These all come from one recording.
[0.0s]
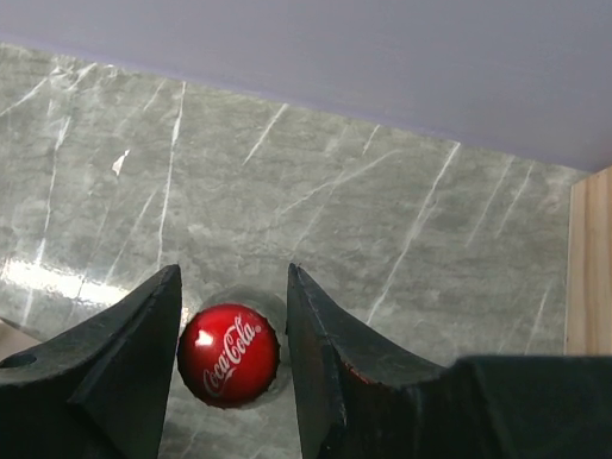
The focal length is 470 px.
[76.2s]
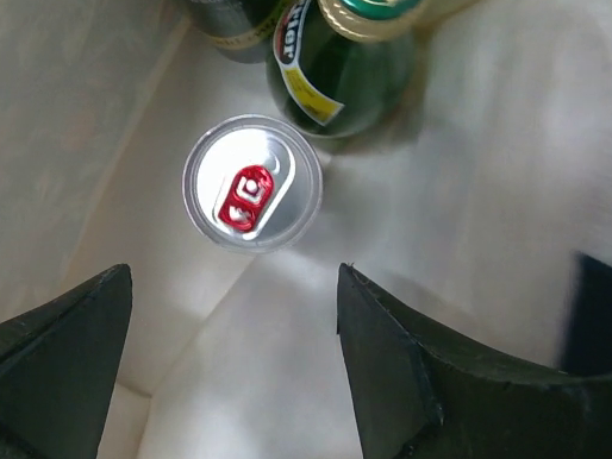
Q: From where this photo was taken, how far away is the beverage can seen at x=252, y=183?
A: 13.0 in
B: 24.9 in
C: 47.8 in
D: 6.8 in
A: D
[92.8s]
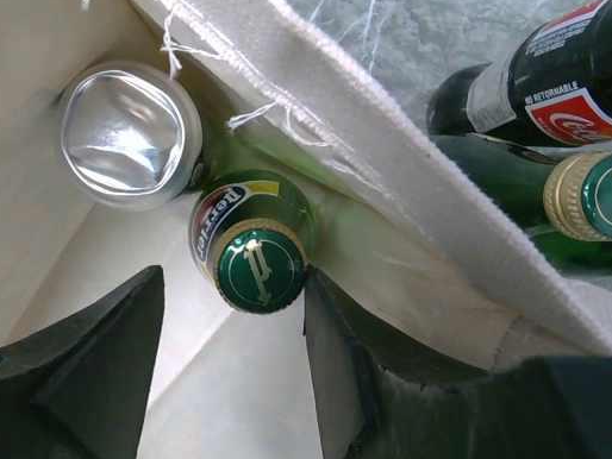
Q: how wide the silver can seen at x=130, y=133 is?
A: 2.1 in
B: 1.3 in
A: A
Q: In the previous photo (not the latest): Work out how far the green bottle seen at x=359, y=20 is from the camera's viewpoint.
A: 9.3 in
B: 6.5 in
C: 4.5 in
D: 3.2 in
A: C
